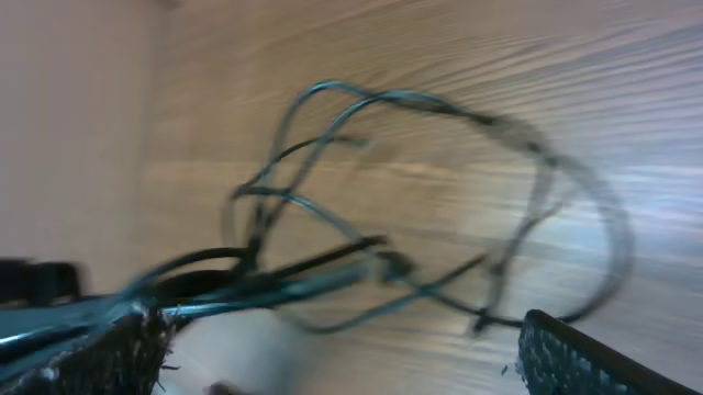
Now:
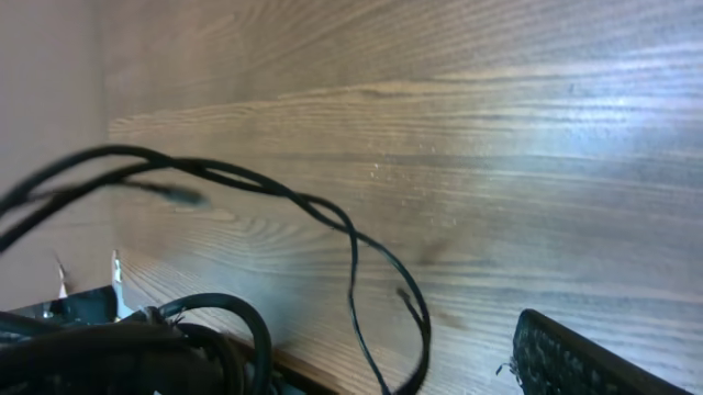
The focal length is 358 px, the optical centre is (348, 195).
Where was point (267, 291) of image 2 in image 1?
[274, 344]
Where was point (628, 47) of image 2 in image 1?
[621, 163]
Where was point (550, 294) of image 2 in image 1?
hidden
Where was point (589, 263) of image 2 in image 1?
hidden
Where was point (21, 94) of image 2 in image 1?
[78, 132]
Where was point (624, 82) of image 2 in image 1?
[618, 191]
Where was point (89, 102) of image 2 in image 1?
[133, 145]
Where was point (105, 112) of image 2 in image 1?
[146, 155]
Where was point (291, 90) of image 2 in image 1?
[325, 159]
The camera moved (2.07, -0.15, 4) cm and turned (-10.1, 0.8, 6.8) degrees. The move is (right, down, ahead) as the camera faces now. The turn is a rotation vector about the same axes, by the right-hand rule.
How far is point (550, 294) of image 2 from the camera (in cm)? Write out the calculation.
In image 1: hidden, so can't triangulate
Estimated depth ≈ 28.7 cm
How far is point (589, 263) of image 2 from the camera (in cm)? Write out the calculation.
In image 1: hidden, so can't triangulate
Estimated depth ≈ 26.9 cm
